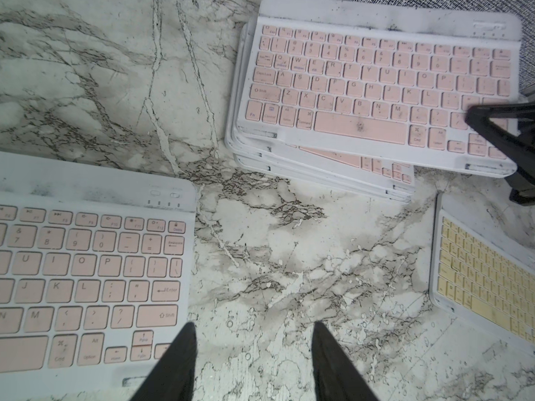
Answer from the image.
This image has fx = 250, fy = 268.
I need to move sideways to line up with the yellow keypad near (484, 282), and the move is 322 millimetres right.
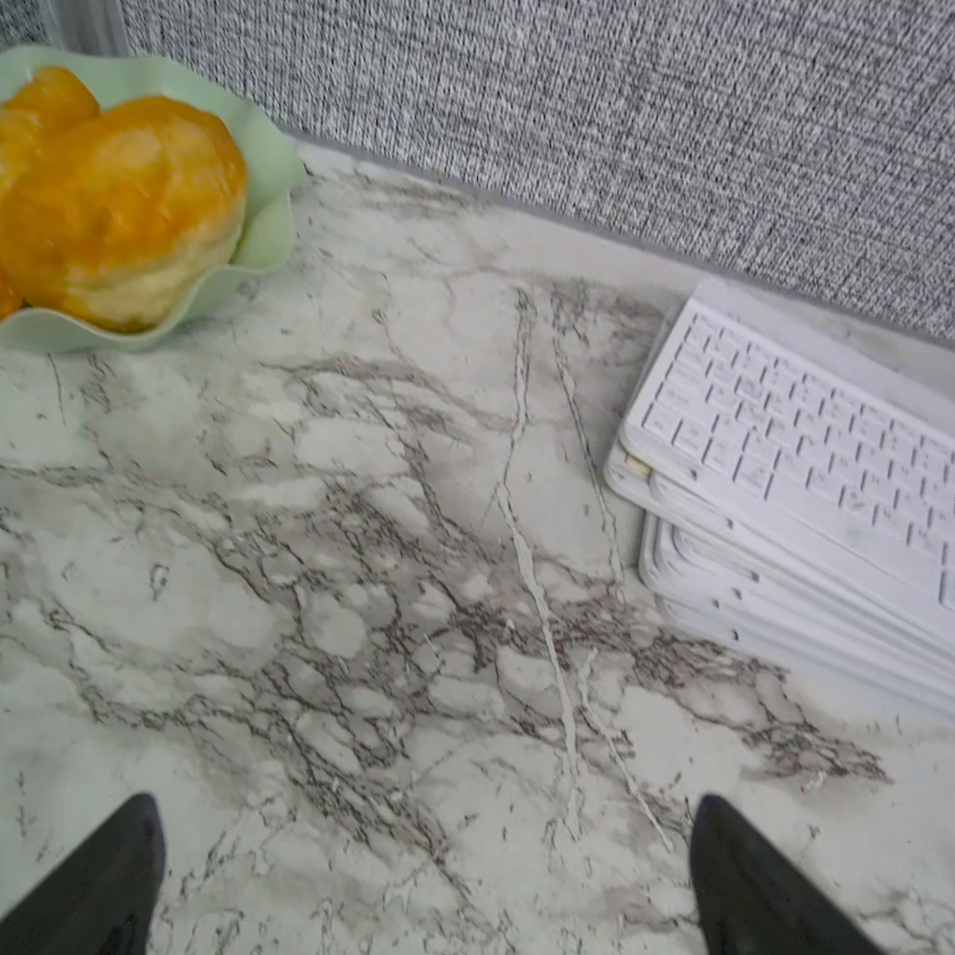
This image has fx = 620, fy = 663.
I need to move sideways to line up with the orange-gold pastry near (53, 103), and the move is 173 millimetres left.
